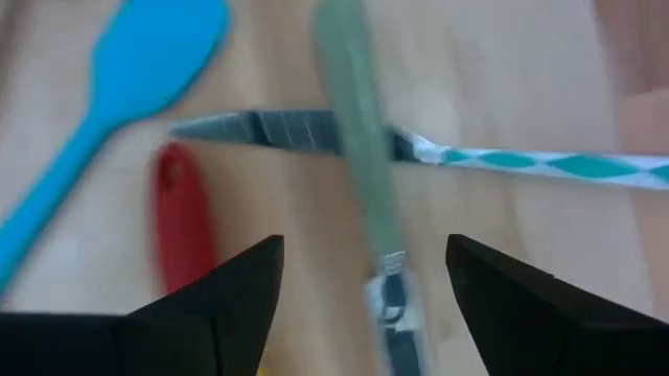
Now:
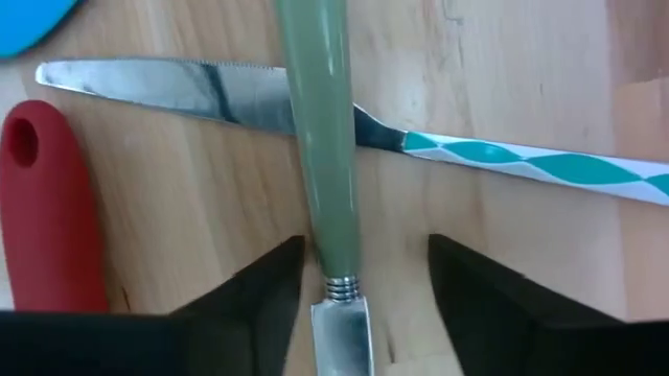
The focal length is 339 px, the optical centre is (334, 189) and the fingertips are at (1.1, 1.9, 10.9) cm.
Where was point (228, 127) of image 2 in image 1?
[306, 155]
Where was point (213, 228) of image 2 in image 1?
[299, 233]
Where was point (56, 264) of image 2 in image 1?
[193, 258]
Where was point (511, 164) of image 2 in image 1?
[534, 167]
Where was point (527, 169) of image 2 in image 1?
[547, 170]
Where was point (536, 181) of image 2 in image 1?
[556, 178]
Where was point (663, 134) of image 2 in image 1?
[664, 132]
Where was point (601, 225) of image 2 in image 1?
[618, 215]
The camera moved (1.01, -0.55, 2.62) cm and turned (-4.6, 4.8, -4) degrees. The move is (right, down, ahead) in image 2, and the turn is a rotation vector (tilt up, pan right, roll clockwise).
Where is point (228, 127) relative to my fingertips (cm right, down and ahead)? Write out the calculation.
In image 1: (306, 155)
Lens distortion: small
Corrected for the turn = (306, 155) rotated by (4.6, -4.8, 4) degrees = (280, 124)
Disparity in x = 280 - 228 = 52 px
Pixels from centre = 280 - 334 = -54 px
Depth = (focal length * move right - pixels from centre * move ahead) / disparity = (339 * 1.01 - (-54) * 2.62) / 52 = (342.39 - (-141.48)) / 52 = 483.87 / 52 = 9.3 cm
Right of the camera = (x - centre x) * depth / focal length = (228 - 334) * 9.3 / 339 = -2.9 cm
Down from the camera = (y - centre y) * depth / focal length = (127 - 189) * 9.3 / 339 = -1.7 cm
From the fingertips = (right, down, depth) - fingertips = (-2.9, -1.7, 9.3) - (1.1, 1.9, 10.9) = (-4.0, -3.6, -1.6) cm
Between the fingers? no
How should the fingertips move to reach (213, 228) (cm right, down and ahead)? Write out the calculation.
In image 1: (299, 233)
Lens distortion: small
Corrected for the turn = (299, 233) rotated by (4.6, -4.8, 4) degrees = (268, 202)
Disparity in x = 268 - 213 = 55 px
Pixels from centre = 268 - 334 = -66 px
Depth = (focal length * move right - pixels from centre * move ahead) / disparity = (339 * 1.01 - (-66) * 2.62) / 55 = (342.39 - (-172.92)) / 55 = 515.31 / 55 = 9.4 cm
Right of the camera = (x - centre x) * depth / focal length = (213 - 334) * 9.4 / 339 = -3.4 cm
Down from the camera = (y - centre y) * depth / focal length = (228 - 189) * 9.4 / 339 = 1.1 cm
From the fingertips = (right, down, depth) - fingertips = (-3.4, 1.1, 9.4) - (1.1, 1.9, 10.9) = (-4.5, -0.8, -1.5) cm
Between the fingers? maybe
